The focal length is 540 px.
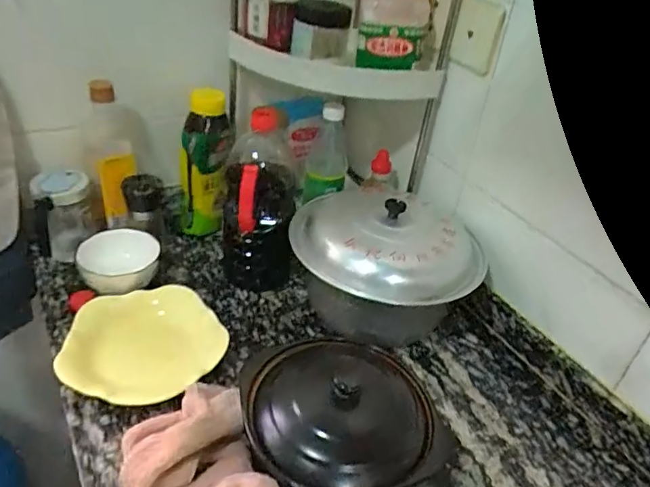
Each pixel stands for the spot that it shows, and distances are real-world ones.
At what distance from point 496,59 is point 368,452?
522 millimetres

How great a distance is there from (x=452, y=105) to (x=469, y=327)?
33.6 cm

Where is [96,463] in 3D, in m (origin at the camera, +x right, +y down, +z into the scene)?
(-0.242, 0.233, 0.571)

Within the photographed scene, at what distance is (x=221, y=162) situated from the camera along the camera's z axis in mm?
872

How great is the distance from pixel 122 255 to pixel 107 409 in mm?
246

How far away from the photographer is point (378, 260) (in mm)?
692

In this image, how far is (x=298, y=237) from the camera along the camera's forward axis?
79.0 centimetres

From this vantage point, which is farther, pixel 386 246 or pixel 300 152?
pixel 300 152

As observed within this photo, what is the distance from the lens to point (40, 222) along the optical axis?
80.6 cm

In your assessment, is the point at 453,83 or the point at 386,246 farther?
the point at 453,83

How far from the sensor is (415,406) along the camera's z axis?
565 mm

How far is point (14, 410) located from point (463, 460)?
2.855ft

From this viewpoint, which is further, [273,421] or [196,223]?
[196,223]

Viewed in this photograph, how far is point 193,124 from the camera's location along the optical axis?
2.773 feet

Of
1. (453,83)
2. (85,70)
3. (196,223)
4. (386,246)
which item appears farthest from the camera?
(85,70)

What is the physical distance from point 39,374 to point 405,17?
35.93 inches

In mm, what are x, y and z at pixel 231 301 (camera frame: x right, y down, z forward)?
(-143, 89, 826)

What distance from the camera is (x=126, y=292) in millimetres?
781

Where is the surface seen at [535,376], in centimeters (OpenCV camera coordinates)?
(29.2, 18.4, 74.8)

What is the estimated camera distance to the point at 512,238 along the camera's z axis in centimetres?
74.9

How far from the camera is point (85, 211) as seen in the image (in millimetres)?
809

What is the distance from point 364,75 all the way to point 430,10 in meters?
0.153

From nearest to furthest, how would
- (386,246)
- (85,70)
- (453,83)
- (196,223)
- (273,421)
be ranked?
(273,421) < (386,246) < (453,83) < (196,223) < (85,70)
